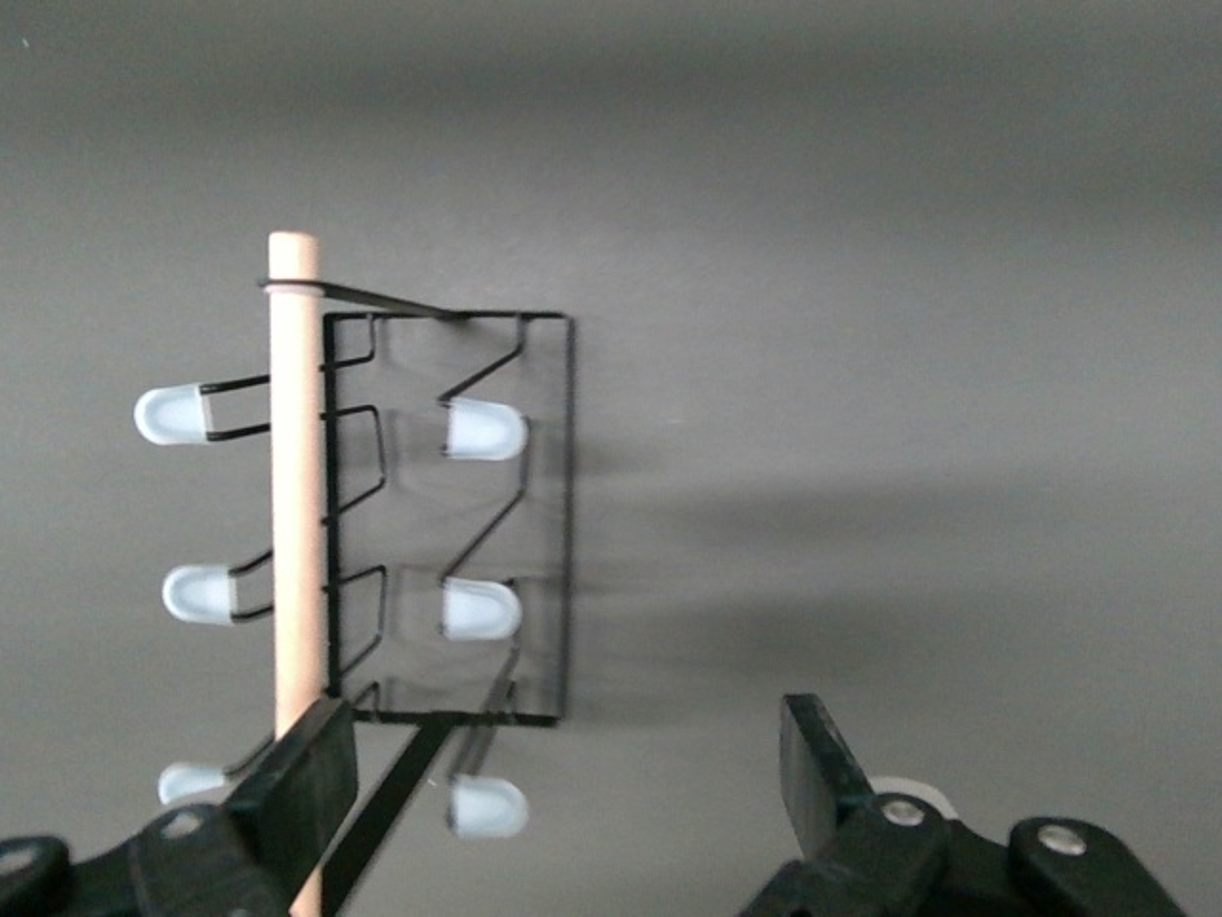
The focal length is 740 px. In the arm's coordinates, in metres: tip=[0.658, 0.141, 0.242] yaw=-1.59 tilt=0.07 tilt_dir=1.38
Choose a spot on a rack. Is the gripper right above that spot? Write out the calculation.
Rack: pixel (543, 516)
Going straight down, the gripper lands at: (629, 547)
Error right in the picture ≈ -0.047 m
Error up in the picture ≈ 0.017 m
Picture right, in the arm's axes = (cos(yaw), sin(yaw)) = (cos(-1.59), sin(-1.59)) = (-0.019, -1.000)
Picture up, in the arm's axes = (-sin(yaw), cos(yaw)) = (1.000, -0.019)
Move = error right · picture right + error up · picture up = -0.047 · (-0.019, -1.000) + 0.017 · (1.000, -0.019) = (0.018, 0.047) m
Target = tip + move = (0.658, 0.141) + (0.018, 0.047) = (0.676, 0.188) m
Length of the move = √(0.018² + 0.047²) = 0.050 m
Lined up (within 0.02 m)? 0.050 ≥ 0.02, so no
